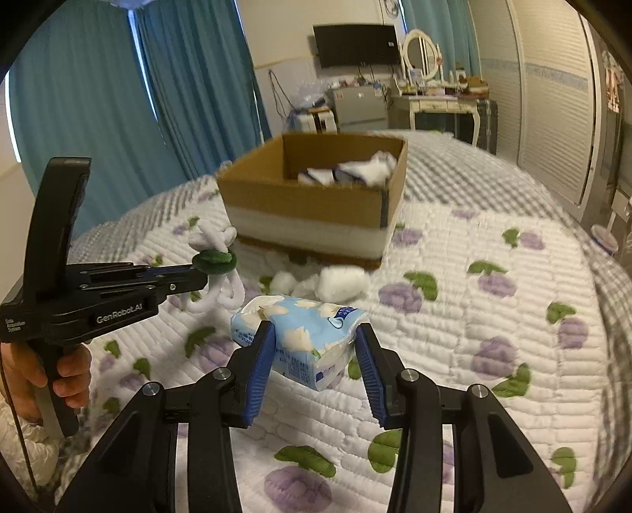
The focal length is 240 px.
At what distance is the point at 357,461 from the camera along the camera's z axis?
0.434ft

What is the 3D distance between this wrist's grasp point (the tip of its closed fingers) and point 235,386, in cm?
6.5

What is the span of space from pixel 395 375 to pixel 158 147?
225.3cm

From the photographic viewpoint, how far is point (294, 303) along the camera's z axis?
14.3cm

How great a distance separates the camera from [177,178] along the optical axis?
184.5cm

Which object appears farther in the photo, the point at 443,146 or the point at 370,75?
the point at 370,75

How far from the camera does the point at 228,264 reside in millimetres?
194

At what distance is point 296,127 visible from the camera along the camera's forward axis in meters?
1.71

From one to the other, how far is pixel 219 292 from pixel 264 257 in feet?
0.45

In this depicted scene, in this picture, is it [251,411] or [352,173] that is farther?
[352,173]

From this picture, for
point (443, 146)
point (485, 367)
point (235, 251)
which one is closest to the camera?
point (485, 367)

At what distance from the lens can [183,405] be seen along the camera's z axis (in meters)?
0.06

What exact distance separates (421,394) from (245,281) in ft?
0.89

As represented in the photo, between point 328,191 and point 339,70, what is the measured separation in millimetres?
2123

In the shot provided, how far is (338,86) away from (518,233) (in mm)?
1817

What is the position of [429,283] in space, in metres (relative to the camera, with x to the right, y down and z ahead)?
(0.124, 0.020, 0.242)

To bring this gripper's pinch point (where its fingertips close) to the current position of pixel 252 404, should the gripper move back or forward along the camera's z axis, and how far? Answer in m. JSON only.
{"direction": "back", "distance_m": 0.062}

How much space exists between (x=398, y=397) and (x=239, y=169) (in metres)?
0.34

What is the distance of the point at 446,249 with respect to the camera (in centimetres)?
27.8

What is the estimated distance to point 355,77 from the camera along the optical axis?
164.3cm

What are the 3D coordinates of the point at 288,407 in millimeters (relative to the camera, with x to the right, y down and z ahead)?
(-22, 121, 180)

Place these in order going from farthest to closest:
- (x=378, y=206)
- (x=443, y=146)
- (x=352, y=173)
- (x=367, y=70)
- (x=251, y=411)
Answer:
1. (x=367, y=70)
2. (x=443, y=146)
3. (x=352, y=173)
4. (x=378, y=206)
5. (x=251, y=411)

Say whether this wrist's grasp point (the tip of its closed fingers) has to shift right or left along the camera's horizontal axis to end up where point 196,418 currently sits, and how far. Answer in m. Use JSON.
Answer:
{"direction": "left", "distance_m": 0.034}

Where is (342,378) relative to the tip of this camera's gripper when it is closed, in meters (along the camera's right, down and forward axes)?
(0.022, 0.060, 0.061)

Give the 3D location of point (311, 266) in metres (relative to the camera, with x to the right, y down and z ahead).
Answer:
(-0.005, 0.003, 0.304)

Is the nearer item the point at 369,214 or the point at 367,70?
the point at 369,214

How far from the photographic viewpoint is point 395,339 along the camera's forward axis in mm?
208
